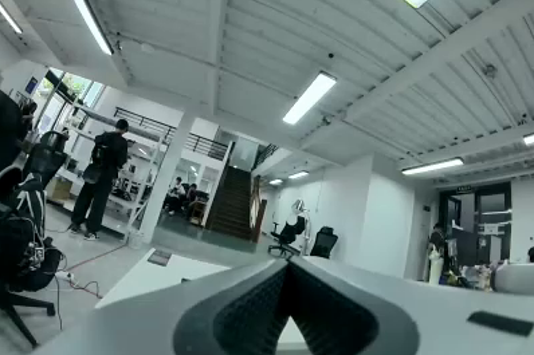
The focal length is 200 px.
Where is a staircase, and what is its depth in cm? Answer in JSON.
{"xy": [230, 212], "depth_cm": 527.7}
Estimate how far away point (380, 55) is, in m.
2.02
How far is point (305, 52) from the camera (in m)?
2.27
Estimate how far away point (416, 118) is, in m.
2.86
